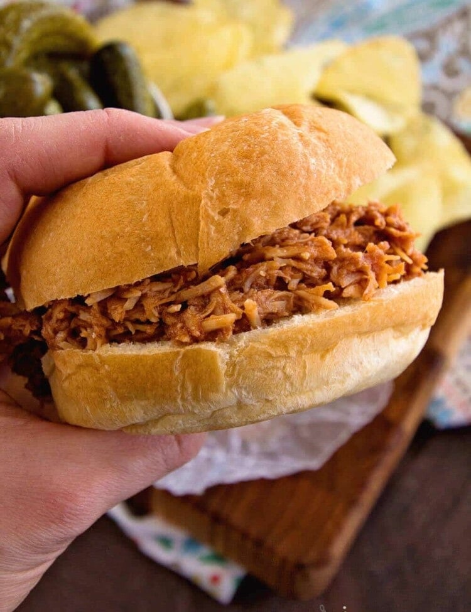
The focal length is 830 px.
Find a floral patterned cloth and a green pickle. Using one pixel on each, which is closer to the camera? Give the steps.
Floral patterned cloth: pixel (181, 553), depth ≈ 29.7 cm
Green pickle: pixel (120, 79), depth ≈ 34.0 cm
Comparison: 29.7 < 34.0
Closer to the camera: floral patterned cloth
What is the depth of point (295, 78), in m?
0.372
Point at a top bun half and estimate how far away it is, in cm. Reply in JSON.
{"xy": [192, 202], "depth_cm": 20.3}
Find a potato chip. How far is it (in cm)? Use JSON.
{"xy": [274, 79], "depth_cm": 37.3}
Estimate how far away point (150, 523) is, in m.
0.307
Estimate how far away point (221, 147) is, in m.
0.207
